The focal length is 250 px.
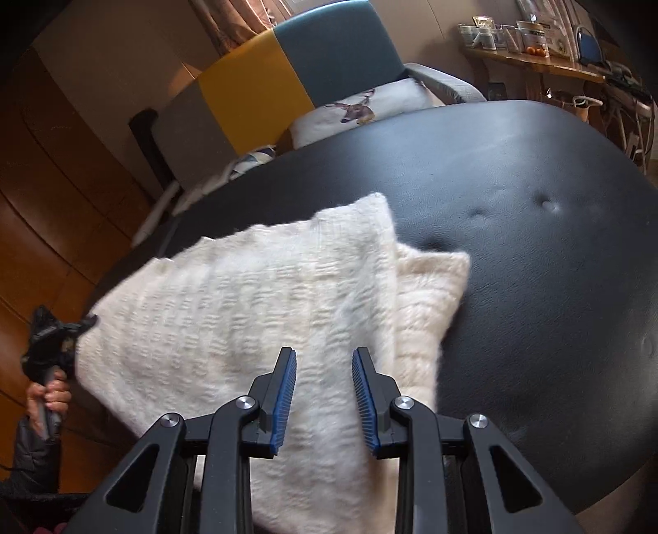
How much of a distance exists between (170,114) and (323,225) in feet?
3.941

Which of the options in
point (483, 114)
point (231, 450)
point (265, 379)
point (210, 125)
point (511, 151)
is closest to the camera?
point (231, 450)

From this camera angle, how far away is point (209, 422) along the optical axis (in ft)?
0.231

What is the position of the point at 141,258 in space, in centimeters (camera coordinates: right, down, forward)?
(-47.9, -7.3, 53.8)

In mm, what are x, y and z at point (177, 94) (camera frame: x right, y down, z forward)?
(-657, -868, 746)

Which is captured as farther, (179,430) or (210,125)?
(210,125)

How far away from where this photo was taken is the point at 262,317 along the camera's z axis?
166 mm

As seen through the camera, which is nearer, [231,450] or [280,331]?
[231,450]

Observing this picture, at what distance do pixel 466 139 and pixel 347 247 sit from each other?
0.794ft

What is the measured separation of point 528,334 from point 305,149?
44.0 centimetres

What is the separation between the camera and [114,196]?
1080 millimetres

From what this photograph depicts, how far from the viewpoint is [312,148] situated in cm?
40.4

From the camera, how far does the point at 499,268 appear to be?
0.495 ft

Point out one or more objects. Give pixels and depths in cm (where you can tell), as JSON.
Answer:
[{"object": "cluttered wooden shelf", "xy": [534, 57]}, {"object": "cream knitted sweater", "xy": [246, 304], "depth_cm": 17.9}, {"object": "deer-print cushion", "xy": [357, 107], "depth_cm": 62.1}]

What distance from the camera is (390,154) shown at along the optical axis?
0.945 feet

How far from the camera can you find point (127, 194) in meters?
1.174

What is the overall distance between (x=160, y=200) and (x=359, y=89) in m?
0.993

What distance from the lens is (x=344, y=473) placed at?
0.088 metres
